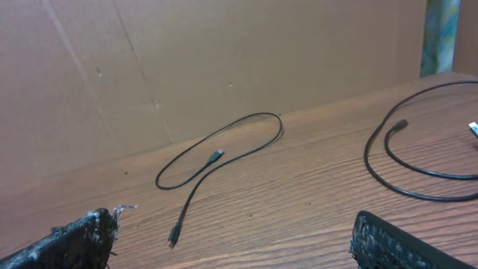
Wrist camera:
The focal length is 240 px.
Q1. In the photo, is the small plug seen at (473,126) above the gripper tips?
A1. Yes.

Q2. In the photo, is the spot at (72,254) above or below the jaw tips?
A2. In the photo, the spot at (72,254) is below the jaw tips.

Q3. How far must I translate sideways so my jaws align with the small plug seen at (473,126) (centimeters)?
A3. 33.2 centimeters to the right, approximately.

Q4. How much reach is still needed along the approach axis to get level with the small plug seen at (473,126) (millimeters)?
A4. Roughly 243 millimeters ahead of the tips.

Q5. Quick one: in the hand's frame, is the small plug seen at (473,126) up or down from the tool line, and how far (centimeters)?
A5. You'd move 6.1 centimeters down.

